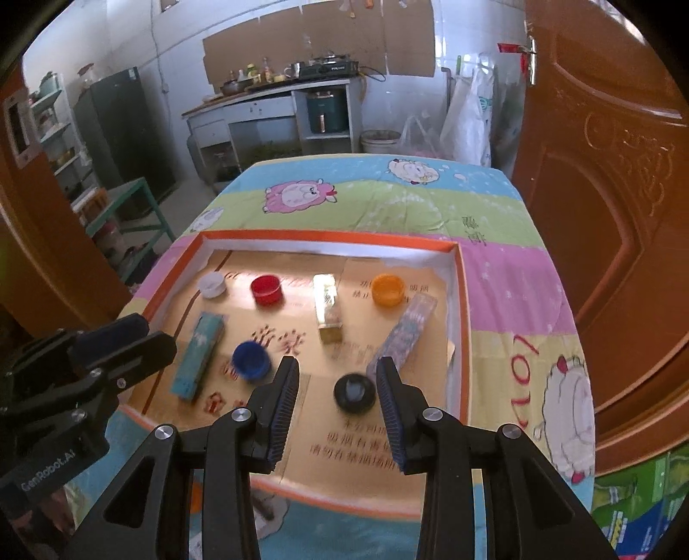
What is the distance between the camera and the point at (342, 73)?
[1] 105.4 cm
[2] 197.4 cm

[1]

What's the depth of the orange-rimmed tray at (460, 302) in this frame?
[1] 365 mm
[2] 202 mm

[2]

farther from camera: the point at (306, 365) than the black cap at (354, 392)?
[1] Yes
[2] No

[1]

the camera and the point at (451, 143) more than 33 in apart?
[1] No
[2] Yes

[2]

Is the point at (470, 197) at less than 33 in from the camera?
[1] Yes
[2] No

[1]

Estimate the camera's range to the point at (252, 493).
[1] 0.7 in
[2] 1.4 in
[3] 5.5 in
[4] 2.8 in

[3]

